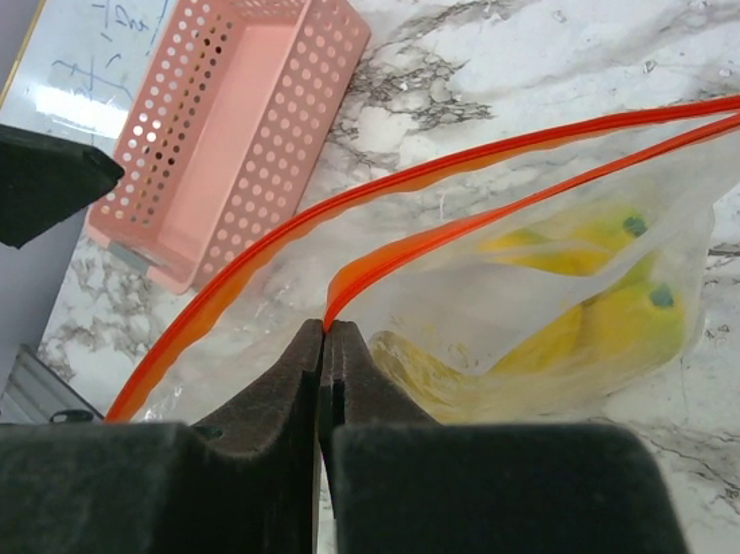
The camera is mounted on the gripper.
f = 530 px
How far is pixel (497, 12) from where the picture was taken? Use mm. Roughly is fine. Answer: 405 mm
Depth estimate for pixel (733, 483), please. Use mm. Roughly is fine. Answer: 267 mm
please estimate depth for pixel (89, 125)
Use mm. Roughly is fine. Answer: 590 mm
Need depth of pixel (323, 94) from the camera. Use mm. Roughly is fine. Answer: 452 mm
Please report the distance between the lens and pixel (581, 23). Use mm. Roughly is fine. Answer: 364 mm
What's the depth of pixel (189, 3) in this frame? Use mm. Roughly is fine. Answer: 530 mm
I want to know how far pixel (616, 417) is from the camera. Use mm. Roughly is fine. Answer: 301 mm
